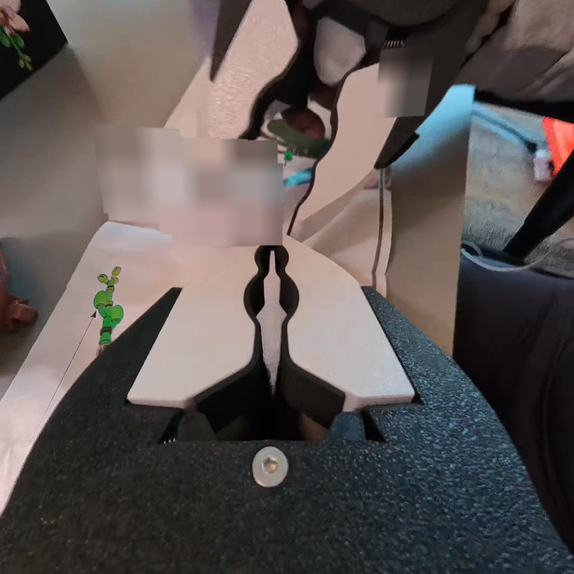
Operator: Give me the depth of pixel (86,160). Answer in mm.
Robot: 202 millimetres
Operator: Determine the distance from pixel (105,72) to pixel (335,464). Answer in mm.
Robot: 341 millimetres
Operator: What's the as-the-crow-flies distance from pixel (333,394) to pixel (86,160) (mm)?
Robot: 238 millimetres
